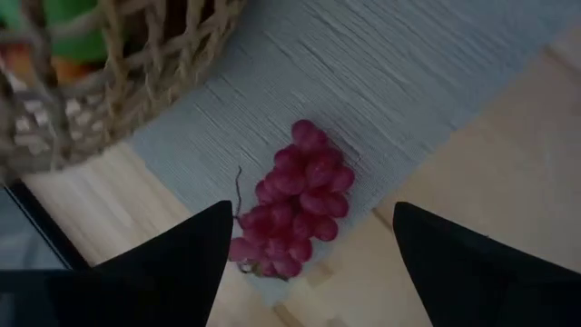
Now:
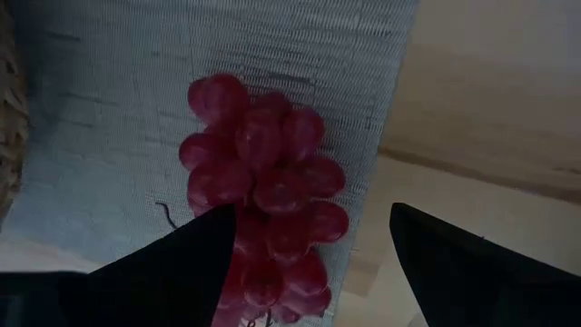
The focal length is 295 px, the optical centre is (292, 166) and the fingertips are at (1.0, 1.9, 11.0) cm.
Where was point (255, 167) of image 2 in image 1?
[310, 184]
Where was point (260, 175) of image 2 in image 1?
[310, 189]
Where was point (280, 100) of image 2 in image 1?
[339, 155]
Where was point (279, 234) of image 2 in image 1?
[302, 221]
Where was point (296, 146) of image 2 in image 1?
[334, 184]
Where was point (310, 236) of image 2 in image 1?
[315, 231]
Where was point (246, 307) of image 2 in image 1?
[259, 248]
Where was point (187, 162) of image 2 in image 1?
[277, 162]
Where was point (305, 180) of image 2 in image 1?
[329, 202]
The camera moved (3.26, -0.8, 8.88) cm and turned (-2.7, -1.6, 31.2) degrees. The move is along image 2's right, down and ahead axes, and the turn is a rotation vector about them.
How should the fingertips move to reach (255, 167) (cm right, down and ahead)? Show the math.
Same point in image 1: (310, 184)
Lens distortion: small
With the camera's turn undone = (310, 184) rotated by (2.7, 1.6, -31.2) degrees = (321, 157)
Disparity in x = 321 − 255 = 66 px
Pixels from centre = 321 − 292 = 29 px
Depth = (focal length × move right − pixels from centre × move ahead) ÷ disparity = (295 × 3.26 − 29 × 8.88) ÷ 66 = (961.7 − 257.52) ÷ 66 = 704.18 ÷ 66 = 10.7 cm
Right of the camera = (x − centre x) × depth ÷ focal length = (255 − 292) × 10.7 ÷ 295 = -1.3 cm
Down from the camera = (y − centre y) × depth ÷ focal length = (167 − 166) × 10.7 ÷ 295 = 0.0 cm
From the fingertips = (right, down, depth) − fingertips = (-1.3, 0.0, 10.7) − (1.0, 1.9, 11.0) = (-2.3, -1.9, -0.3) cm
Between the fingers? no
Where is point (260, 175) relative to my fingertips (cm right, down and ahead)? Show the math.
Same point in image 1: (310, 189)
Lens distortion: small
With the camera's turn undone = (310, 189) rotated by (2.7, 1.6, -31.2) degrees = (323, 161)
Disparity in x = 323 − 260 = 63 px
Pixels from centre = 323 − 292 = 31 px
Depth = (focal length × move right − pixels from centre × move ahead) ÷ disparity = (295 × 3.26 − 31 × 8.88) ÷ 63 = (961.7 − 275.28) ÷ 63 = 686.42 ÷ 63 = 10.9 cm
Right of the camera = (x − centre x) × depth ÷ focal length = (260 − 292) × 10.9 ÷ 295 = -1.2 cm
Down from the camera = (y − centre y) × depth ÷ focal length = (175 − 166) × 10.9 ÷ 295 = 0.3 cm
From the fingertips = (right, down, depth) − fingertips = (-1.2, 0.3, 10.9) − (1.0, 1.9, 11.0) = (-2.2, -1.6, -0.1) cm
Between the fingers? maybe
